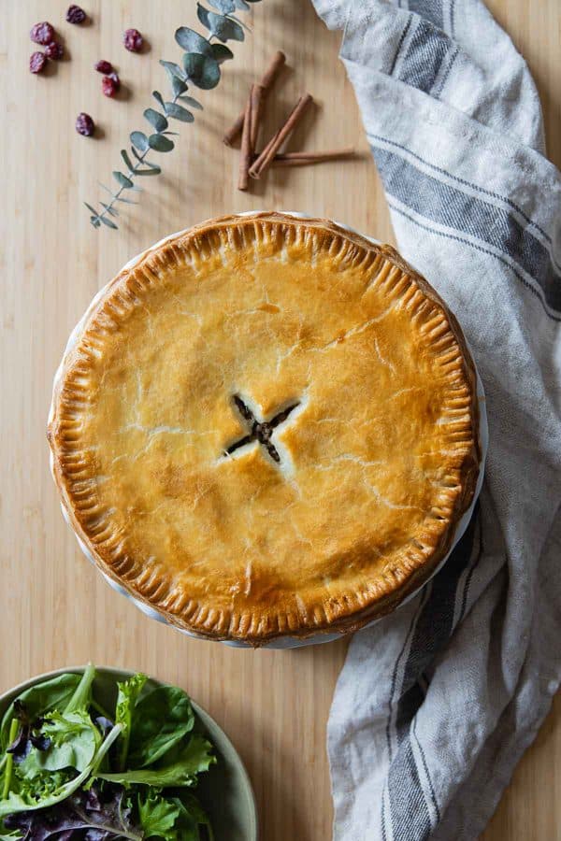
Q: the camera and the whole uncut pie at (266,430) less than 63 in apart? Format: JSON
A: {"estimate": true}
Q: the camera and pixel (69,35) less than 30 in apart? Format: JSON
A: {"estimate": false}
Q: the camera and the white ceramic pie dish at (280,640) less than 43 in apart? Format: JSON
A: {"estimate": true}
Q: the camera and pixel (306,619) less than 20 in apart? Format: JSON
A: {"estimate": false}
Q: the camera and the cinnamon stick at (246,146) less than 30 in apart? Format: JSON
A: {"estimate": false}
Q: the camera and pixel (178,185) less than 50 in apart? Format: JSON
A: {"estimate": true}
